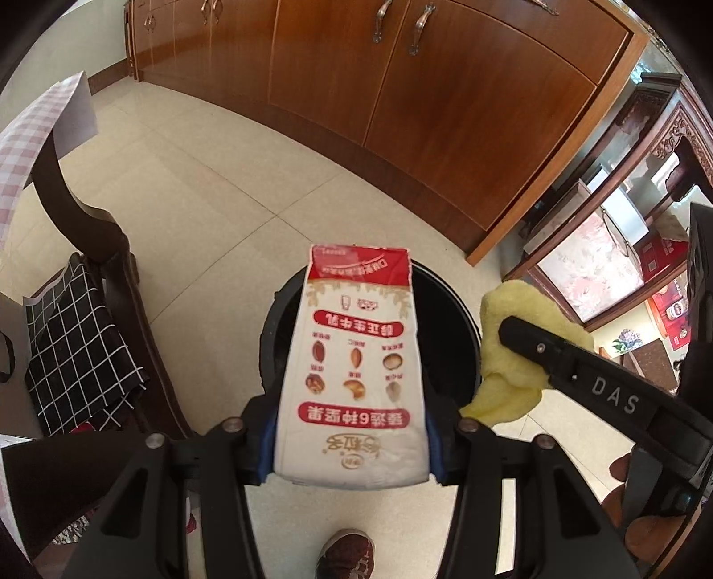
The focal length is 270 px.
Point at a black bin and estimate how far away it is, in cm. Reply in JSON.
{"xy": [450, 312], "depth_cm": 31.6}
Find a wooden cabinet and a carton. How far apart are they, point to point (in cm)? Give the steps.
Wooden cabinet: at (446, 103), depth ≈ 41.6 cm
Carton: at (352, 370), depth ≈ 9.4 cm
Offset across the image ≈ 47.4 cm
Depth offset = 41.6 - 9.4 = 32.2 cm
Total distance = sqrt(offset across the image^2 + depth offset^2) = sqrt(47.4^2 + 32.2^2) = 57.3 cm
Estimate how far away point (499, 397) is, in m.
0.122
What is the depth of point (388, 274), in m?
0.122
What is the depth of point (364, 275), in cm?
12.1
